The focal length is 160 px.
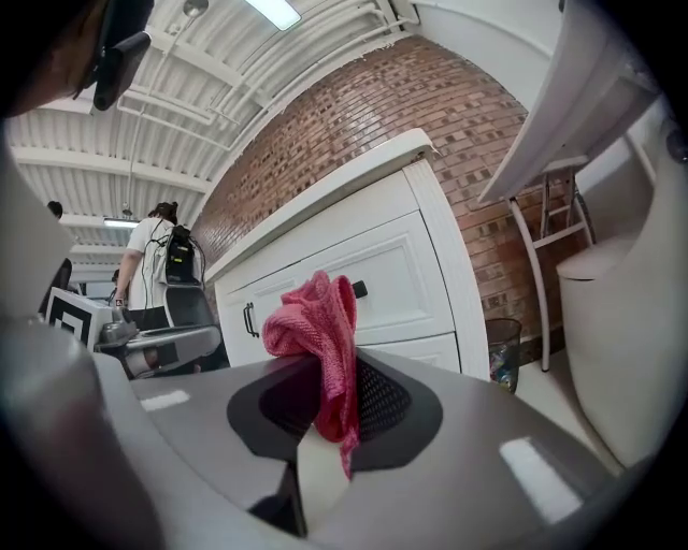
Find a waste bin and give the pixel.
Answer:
[501, 346]

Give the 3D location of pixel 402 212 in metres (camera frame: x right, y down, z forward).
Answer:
(0.108, -0.111, 0.281)

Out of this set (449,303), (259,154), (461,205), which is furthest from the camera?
(259,154)

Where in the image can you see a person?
(152, 268)

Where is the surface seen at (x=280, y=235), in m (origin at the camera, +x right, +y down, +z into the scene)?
(-0.183, -0.103, 0.437)

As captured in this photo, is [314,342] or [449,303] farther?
[449,303]

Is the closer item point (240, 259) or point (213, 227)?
point (240, 259)

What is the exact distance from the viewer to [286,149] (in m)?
1.095

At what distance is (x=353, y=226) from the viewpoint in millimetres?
331

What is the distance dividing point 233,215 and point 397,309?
1.879 meters

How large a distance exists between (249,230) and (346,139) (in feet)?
3.515

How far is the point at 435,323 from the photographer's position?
256 millimetres

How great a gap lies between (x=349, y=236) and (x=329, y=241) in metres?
0.052

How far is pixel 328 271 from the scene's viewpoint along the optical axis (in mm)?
362

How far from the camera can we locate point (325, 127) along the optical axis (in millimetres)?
915

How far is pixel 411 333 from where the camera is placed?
0.910 ft

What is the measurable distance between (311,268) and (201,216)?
121.06 inches

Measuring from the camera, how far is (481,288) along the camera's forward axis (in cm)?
56.5

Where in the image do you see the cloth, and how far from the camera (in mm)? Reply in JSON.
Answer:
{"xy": [313, 329], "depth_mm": 81}

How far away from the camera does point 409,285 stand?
0.281 metres
